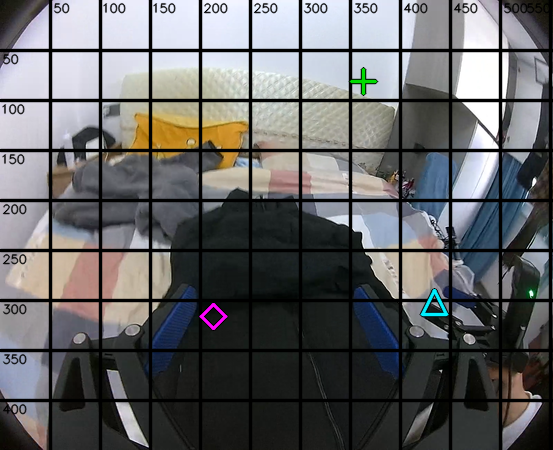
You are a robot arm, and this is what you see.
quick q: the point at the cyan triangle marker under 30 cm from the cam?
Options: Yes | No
No
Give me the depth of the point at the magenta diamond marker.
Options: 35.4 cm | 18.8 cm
35.4 cm
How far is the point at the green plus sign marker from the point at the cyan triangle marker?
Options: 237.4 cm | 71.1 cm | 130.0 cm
130.0 cm
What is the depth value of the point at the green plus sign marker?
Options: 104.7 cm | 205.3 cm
104.7 cm
